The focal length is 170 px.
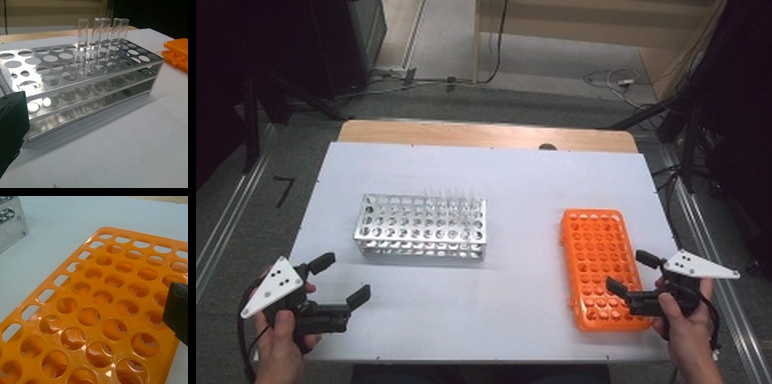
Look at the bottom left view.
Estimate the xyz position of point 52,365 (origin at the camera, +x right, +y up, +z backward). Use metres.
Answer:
(-0.029, -0.054, -0.118)

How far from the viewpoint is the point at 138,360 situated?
115 millimetres

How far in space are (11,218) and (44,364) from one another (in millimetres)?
267

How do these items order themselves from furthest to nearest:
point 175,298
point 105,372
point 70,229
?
point 70,229 > point 105,372 > point 175,298

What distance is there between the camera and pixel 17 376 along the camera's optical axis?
0.357 ft

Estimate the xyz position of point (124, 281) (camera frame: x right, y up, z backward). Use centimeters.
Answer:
(2.7, 0.8, -16.3)

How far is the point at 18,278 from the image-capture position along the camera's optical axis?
241 mm

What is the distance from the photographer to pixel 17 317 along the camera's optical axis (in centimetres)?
13.9

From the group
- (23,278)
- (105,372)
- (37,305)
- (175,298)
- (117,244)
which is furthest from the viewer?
(23,278)

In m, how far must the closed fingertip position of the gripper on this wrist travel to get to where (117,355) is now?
0.045

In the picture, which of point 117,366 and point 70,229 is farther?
point 70,229

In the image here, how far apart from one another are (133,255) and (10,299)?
0.534 feet

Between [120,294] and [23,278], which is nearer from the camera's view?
[120,294]

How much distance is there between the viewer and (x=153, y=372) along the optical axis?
0.363ft

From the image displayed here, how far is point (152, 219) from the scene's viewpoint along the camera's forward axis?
0.333 metres

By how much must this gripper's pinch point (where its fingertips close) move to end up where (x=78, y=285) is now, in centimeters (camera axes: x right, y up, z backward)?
(-0.6, 1.1, -5.2)

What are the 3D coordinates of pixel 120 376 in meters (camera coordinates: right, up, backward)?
(0.016, -0.055, -0.112)

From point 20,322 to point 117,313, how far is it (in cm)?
8.0

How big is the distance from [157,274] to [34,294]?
11.7cm

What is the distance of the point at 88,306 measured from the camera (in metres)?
0.145

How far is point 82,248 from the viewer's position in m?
0.201

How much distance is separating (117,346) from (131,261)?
0.305 ft

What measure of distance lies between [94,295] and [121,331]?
3.8 cm

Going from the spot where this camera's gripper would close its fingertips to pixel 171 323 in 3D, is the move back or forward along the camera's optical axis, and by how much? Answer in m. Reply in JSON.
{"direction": "back", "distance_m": 0.026}

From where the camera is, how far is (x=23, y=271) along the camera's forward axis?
252 millimetres

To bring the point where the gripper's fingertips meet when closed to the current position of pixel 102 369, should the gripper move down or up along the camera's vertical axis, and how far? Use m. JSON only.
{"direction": "down", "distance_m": 0.045}

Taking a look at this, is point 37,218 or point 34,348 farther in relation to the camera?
point 37,218
